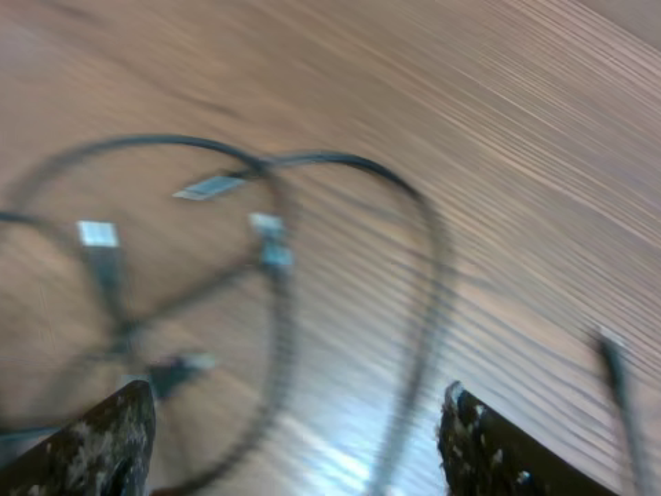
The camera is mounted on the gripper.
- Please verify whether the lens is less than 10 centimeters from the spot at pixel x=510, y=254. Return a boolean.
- false
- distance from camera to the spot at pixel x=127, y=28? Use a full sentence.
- The spot at pixel x=127, y=28 appears at a camera distance of 27.2 centimeters.
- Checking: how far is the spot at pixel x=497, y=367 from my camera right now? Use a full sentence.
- Seen from the camera, the spot at pixel x=497, y=367 lies at a depth of 24.9 centimeters.
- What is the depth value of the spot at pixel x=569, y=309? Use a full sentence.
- From the lens, the spot at pixel x=569, y=309 is about 27.1 centimeters away.
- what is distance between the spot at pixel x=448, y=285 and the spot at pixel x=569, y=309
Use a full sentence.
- The estimated distance from the spot at pixel x=569, y=309 to the spot at pixel x=448, y=285 is 7.6 centimeters.
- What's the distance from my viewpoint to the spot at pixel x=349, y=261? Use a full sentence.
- From where the picture was taken, the spot at pixel x=349, y=261 is about 25.1 centimeters away.
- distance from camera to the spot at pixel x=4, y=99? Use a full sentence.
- From the viewpoint of this photo, the spot at pixel x=4, y=99 is 23.9 centimeters away.
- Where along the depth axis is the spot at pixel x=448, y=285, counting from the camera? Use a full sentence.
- Measured from the camera, the spot at pixel x=448, y=285 is 25.9 centimeters away.
